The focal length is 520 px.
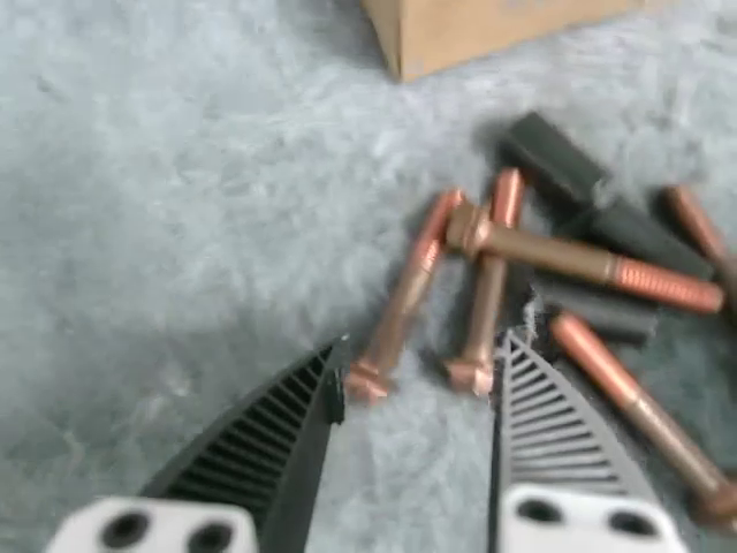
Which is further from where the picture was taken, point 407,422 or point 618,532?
point 407,422

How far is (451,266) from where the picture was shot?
6.49 inches

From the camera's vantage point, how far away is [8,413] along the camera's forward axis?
16.2cm

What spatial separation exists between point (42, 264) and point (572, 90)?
0.617 ft

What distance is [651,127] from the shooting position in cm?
17.3

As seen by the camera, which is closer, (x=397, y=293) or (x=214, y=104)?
(x=397, y=293)

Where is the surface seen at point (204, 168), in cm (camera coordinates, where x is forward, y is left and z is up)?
(17.9, 5.7, 3.7)

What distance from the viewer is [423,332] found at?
160 mm

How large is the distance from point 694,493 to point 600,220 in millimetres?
78

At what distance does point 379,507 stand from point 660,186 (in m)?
0.132

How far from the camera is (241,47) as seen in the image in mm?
191

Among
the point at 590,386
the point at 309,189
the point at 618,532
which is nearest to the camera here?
the point at 618,532

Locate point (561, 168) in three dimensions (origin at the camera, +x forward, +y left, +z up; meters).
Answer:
(0.156, -0.057, 0.033)

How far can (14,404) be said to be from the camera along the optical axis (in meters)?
0.162

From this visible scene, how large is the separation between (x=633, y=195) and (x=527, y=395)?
0.331 feet

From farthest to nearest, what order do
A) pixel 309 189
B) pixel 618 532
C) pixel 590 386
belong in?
pixel 309 189, pixel 590 386, pixel 618 532

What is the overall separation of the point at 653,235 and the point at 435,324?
0.220ft

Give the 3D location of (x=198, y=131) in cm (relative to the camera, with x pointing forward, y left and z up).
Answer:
(18.3, 6.0, 5.1)

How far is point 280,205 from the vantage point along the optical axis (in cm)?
17.4

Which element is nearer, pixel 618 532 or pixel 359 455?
pixel 618 532

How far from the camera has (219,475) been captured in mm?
87

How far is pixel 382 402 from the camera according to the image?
155 millimetres
